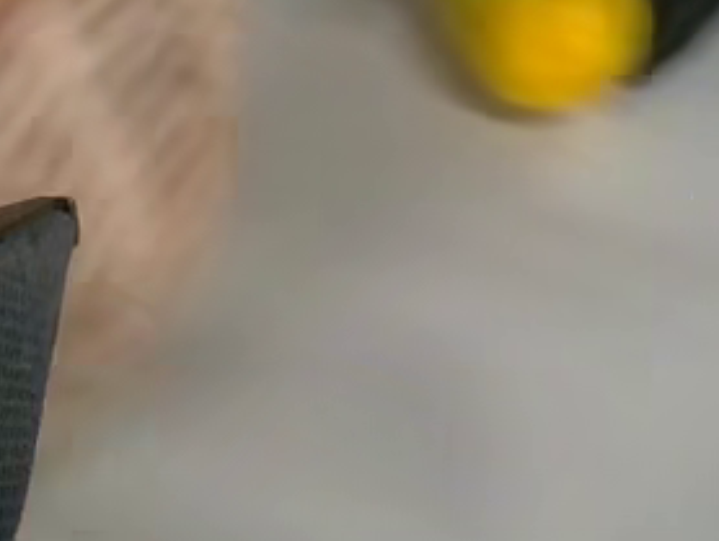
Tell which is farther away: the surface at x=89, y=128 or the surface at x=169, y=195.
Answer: the surface at x=169, y=195
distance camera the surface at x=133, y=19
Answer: 6.3 in
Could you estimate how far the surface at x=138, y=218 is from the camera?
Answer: 7.2 in
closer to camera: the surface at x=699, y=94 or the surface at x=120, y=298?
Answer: the surface at x=120, y=298
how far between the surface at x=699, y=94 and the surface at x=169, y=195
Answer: 5.7 in
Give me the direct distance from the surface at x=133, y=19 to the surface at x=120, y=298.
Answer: 2.2 in
